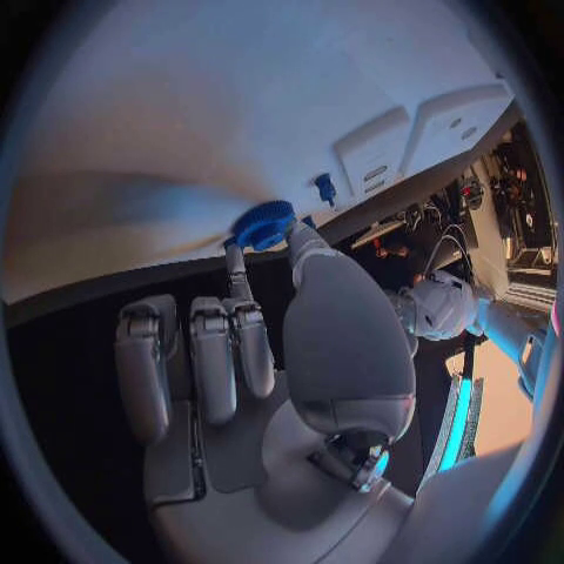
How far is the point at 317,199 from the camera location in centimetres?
15.5

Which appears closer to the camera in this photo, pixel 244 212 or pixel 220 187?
pixel 220 187

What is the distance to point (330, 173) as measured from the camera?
11.3 centimetres

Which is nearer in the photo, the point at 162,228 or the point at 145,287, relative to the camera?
the point at 162,228

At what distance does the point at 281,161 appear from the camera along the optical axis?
0.082 m

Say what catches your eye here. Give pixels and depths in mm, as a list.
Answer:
- gear (263, 225): 132 mm

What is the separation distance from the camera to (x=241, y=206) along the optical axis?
0.112 meters

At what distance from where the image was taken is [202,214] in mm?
97

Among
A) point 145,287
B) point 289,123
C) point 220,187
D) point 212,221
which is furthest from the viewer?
point 145,287

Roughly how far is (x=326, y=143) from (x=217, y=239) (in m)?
0.115

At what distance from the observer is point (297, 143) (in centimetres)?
7.2

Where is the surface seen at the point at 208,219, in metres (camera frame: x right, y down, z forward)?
(-0.051, -0.037, 0.107)

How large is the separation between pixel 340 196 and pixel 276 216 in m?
0.093

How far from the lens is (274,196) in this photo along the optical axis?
0.118 meters

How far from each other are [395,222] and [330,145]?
1.585 m

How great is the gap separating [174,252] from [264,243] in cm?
8.5

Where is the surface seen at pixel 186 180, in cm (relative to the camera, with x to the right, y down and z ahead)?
(-4.5, -4.0, 6.4)

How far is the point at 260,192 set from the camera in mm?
104
